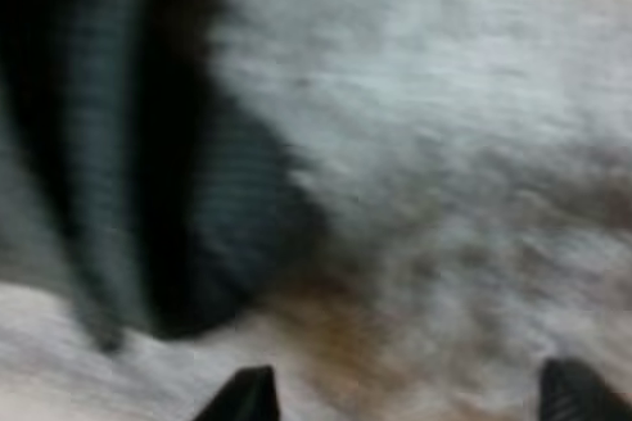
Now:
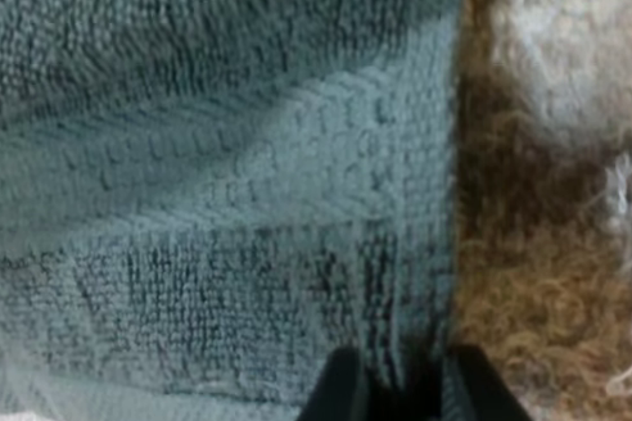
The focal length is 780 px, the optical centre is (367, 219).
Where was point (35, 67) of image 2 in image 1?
out of view
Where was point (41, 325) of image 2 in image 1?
out of view
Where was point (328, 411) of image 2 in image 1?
on the gripper
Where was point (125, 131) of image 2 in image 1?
out of view
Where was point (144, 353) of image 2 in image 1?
out of view
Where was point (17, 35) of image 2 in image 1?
out of view
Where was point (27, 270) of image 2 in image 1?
out of view
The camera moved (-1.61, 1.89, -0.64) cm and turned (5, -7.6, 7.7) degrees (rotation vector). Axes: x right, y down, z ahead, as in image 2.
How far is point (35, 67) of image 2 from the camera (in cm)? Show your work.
In image 1: out of view, so can't triangulate
Estimated depth ≈ 15.4 cm
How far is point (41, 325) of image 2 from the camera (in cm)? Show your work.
In image 1: out of view, so can't triangulate
Estimated depth ≈ 18.0 cm
